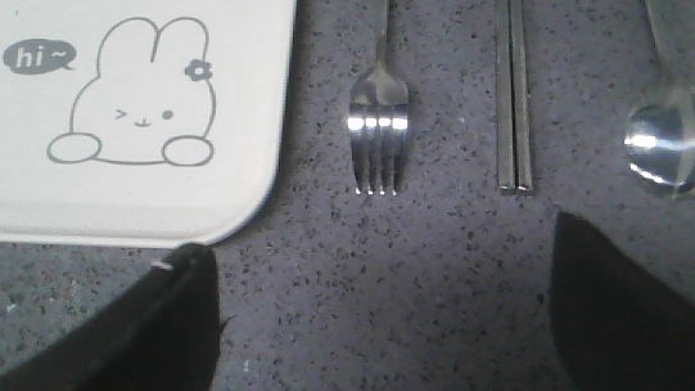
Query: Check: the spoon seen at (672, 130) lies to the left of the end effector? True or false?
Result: false
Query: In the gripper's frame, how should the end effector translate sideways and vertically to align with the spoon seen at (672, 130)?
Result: right by 11.7 centimeters and down by 2.8 centimeters
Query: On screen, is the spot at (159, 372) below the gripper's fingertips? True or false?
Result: true
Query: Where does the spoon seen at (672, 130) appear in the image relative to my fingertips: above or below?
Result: above
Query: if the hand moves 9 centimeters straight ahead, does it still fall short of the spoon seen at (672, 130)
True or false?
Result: true
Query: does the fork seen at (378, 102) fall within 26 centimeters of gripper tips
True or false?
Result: true
